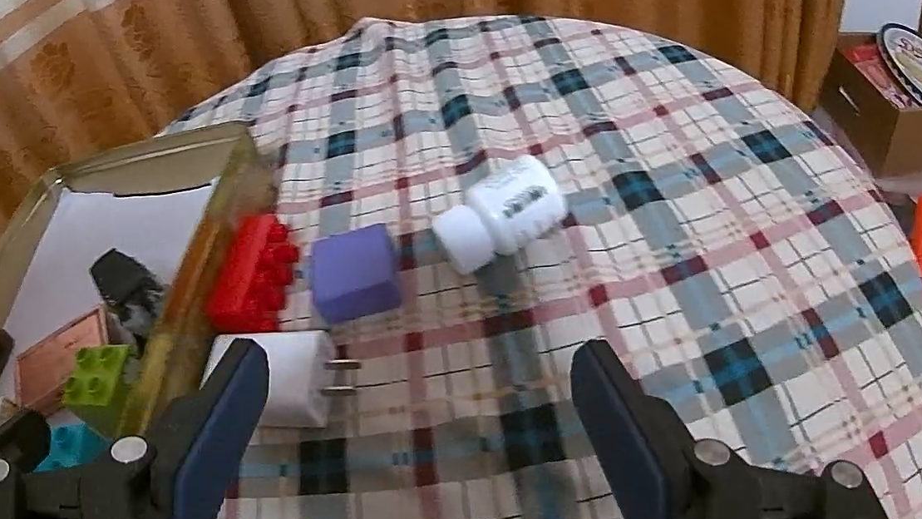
Input: If the aim is to nudge the white bottle at [520, 203] so it ends up nearer the purple block at [353, 267], should the gripper contact the white bottle at [520, 203] on its right or left side from the camera's perspective? Format: JSON
Output: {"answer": "right"}
Input: If the white bottle at [520, 203] were exchanged with the purple block at [353, 267], would the white bottle at [520, 203] have to travel rightward in the camera's view? Format: JSON
Output: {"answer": "no"}
